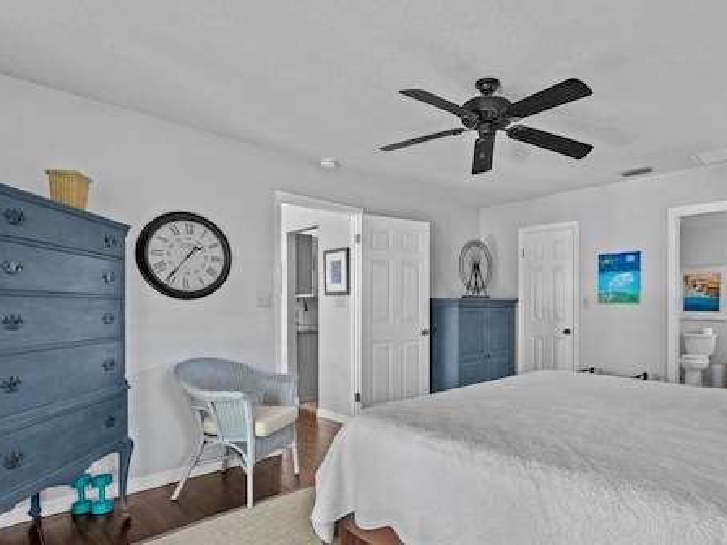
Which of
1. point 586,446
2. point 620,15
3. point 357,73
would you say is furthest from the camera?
point 357,73

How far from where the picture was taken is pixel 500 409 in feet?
6.67

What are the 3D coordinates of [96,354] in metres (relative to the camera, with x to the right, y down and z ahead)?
(-1.39, 0.45, 2.63)

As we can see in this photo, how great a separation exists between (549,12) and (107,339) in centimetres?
274

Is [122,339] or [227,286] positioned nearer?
[122,339]

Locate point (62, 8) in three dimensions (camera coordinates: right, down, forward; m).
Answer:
(-1.26, -1.11, 2.28)

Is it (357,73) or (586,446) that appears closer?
(586,446)

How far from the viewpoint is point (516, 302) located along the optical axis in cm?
525

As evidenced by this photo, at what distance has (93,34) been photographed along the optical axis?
2.46 metres

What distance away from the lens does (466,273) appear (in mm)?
5521

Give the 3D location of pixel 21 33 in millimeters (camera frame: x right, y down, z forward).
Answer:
(-1559, -1094, 2500)

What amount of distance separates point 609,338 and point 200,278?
381 cm

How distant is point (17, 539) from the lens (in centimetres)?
256

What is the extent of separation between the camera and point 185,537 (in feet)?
7.98

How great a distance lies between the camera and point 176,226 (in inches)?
136

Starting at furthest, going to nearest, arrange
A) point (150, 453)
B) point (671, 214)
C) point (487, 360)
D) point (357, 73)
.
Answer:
point (487, 360) → point (671, 214) → point (150, 453) → point (357, 73)

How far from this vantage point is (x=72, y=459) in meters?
2.37

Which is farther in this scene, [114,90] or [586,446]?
[114,90]

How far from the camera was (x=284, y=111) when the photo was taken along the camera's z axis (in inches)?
124

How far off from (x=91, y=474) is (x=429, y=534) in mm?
2330

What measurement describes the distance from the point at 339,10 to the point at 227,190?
193cm

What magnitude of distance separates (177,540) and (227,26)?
2.50m

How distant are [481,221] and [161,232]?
3757mm
